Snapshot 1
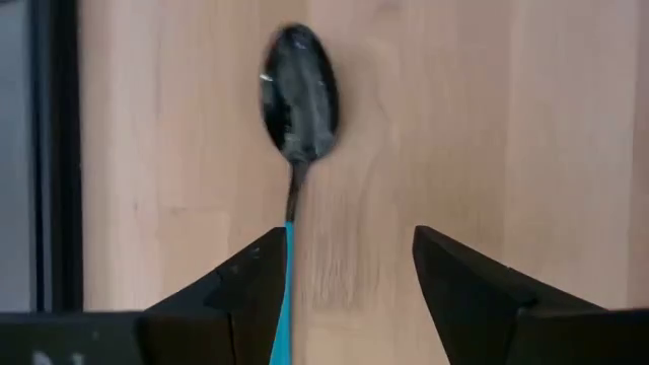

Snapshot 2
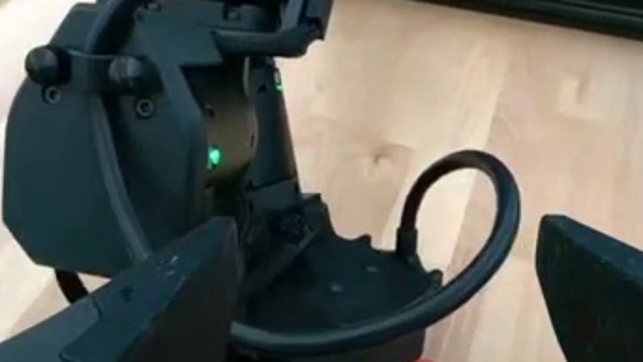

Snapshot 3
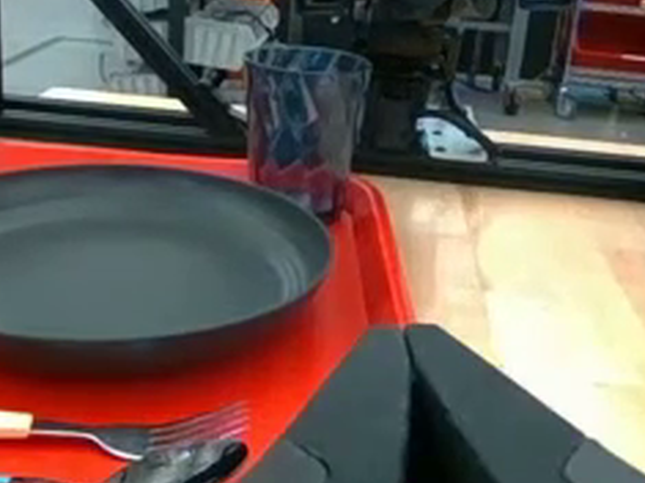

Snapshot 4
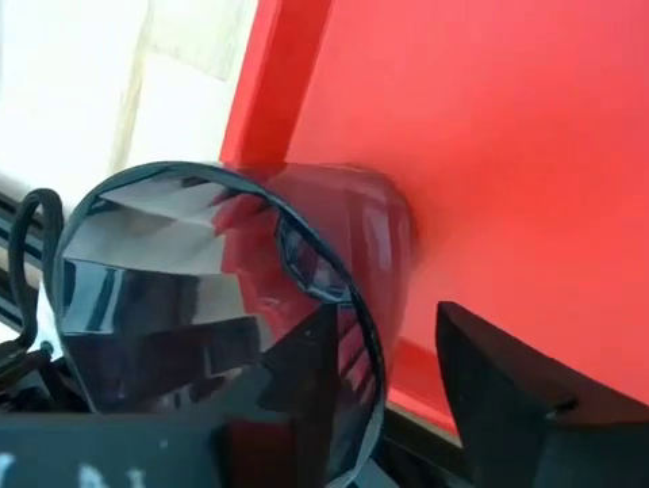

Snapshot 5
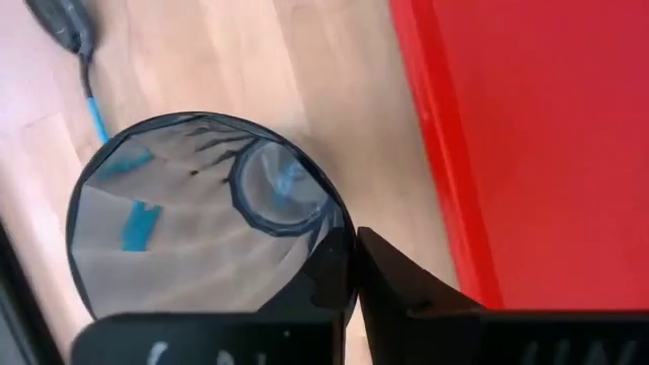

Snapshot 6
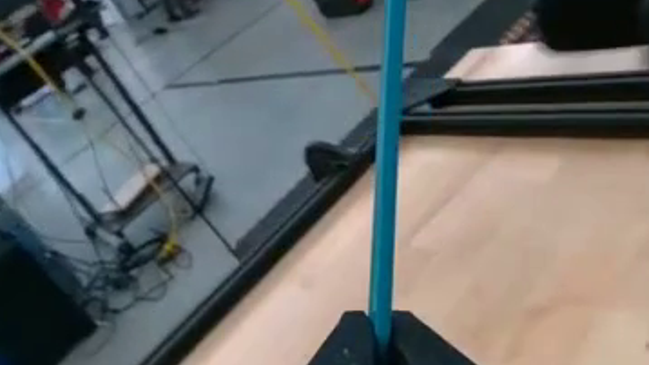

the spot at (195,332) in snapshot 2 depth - 3.3 inches
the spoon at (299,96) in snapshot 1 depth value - 5.8 inches
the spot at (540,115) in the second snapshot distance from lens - 19.1 inches
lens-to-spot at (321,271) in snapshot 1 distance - 6.7 inches
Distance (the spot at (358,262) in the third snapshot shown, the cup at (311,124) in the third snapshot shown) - 3.8 inches
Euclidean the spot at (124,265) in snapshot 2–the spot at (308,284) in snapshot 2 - 3.3 inches
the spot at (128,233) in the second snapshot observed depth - 6.7 inches
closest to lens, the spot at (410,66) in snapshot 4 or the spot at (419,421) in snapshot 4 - the spot at (410,66) in snapshot 4
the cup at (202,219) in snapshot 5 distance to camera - 4.8 inches
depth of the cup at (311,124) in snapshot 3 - 22.9 inches
